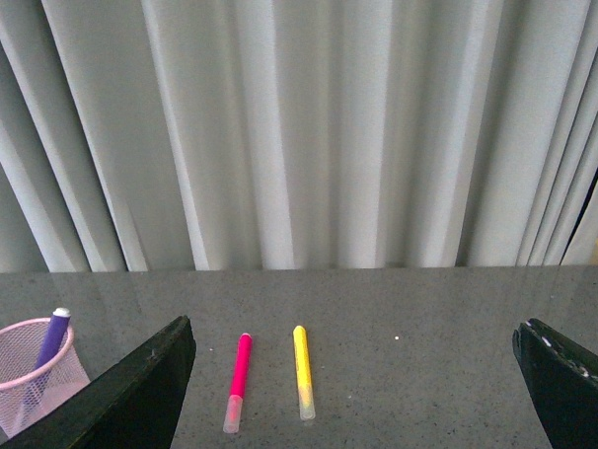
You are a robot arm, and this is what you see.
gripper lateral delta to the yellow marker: Left: 0.024 m
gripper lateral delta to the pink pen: Left: 0.097 m
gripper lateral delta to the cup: Left: 0.249 m
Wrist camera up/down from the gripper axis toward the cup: Down
